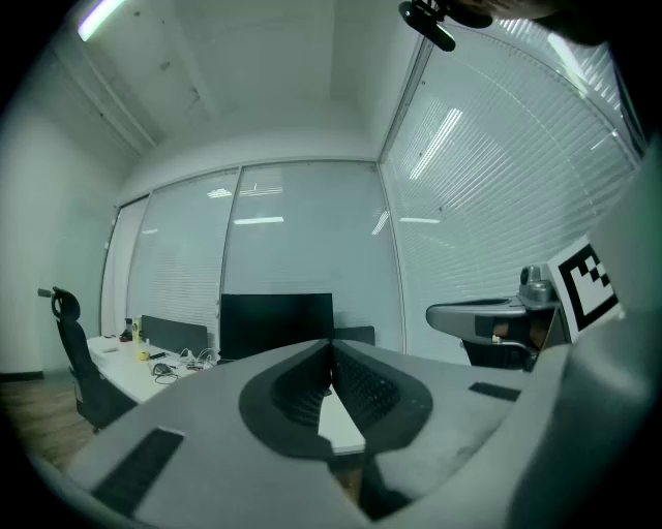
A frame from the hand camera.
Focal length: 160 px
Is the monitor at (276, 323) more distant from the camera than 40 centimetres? yes
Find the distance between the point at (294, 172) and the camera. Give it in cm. ~119.1 centimetres
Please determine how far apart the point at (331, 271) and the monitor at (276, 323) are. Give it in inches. ~18.4 inches
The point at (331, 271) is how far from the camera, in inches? ~40.0 inches
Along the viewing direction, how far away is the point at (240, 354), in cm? ~66.7 centimetres
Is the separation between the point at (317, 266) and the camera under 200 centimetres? yes
